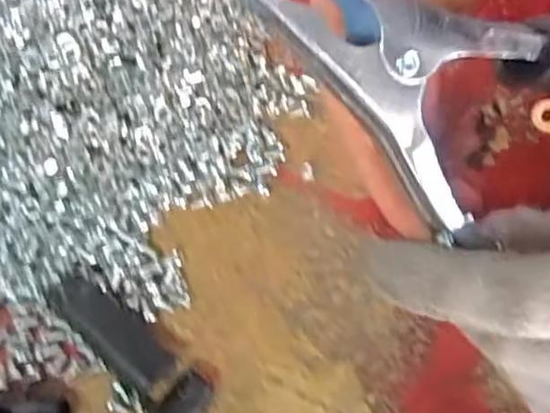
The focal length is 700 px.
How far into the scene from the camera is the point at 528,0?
341 mm

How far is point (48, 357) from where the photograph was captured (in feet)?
1.059

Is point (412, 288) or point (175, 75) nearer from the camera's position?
point (412, 288)

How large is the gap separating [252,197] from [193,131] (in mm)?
41

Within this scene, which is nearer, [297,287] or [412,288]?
[412,288]

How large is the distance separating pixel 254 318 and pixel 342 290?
0.042 meters

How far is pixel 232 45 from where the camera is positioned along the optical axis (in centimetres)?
34.0

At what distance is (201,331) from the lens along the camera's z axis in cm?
32.3

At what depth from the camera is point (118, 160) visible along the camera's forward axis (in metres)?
0.323

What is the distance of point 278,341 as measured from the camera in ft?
1.061

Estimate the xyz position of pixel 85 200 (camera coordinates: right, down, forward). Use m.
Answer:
(-0.086, -0.003, 0.324)

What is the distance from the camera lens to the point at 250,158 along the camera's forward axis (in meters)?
0.329

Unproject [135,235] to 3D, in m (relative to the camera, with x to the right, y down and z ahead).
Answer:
(-0.063, 0.013, 0.324)

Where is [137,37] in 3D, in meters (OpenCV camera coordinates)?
(-0.066, -0.081, 0.335)

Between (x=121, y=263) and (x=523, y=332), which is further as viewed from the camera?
(x=121, y=263)

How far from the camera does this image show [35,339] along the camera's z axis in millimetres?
325

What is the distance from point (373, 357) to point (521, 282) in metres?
0.144

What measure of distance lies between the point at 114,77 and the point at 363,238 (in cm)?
14.0

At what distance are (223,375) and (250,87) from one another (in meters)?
0.134

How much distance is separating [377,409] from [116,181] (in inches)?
6.13

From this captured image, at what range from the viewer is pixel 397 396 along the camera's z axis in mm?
313
